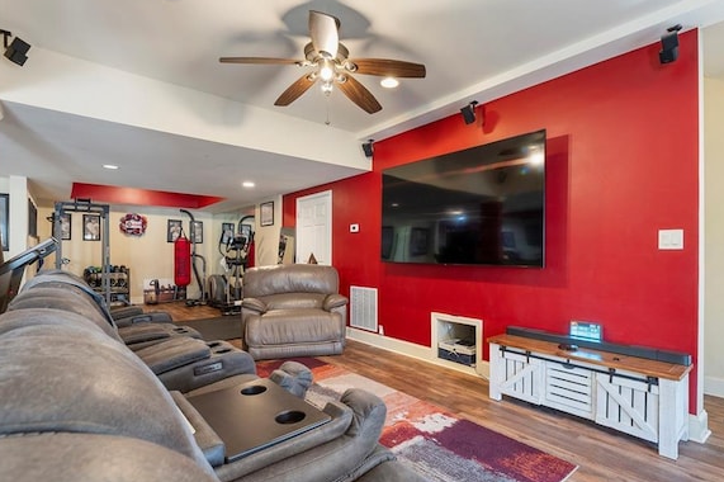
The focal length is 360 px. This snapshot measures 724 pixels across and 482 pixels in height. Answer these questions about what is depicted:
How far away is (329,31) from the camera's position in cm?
217

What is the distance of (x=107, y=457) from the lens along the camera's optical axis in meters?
0.40

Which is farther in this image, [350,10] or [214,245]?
[214,245]

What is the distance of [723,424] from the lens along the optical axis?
2.38 meters

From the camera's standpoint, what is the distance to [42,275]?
7.12 ft

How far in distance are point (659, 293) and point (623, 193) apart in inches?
29.6

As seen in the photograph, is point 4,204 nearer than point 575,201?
No

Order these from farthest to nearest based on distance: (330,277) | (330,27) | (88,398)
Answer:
(330,277) → (330,27) → (88,398)

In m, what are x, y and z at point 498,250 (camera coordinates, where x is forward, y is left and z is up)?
(3.09, -1.21, -0.09)

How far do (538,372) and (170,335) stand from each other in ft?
8.90

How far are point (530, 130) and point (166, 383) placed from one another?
3.27m

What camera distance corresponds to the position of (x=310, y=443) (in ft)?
3.50

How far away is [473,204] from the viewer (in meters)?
3.29

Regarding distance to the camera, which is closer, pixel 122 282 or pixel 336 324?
pixel 336 324

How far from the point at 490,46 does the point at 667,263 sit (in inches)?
78.3

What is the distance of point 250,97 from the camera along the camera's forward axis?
3.58m

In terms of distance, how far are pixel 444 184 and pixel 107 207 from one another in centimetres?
453

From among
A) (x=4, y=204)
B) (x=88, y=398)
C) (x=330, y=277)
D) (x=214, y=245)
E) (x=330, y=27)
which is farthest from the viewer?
(x=214, y=245)

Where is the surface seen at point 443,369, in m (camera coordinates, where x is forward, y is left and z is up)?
(3.62, -0.84, -1.33)

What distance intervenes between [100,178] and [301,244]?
3.08 metres

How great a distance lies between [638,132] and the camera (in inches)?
99.3

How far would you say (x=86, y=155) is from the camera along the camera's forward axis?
413cm

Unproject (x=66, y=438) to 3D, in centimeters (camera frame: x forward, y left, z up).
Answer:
(41, 33, -22)
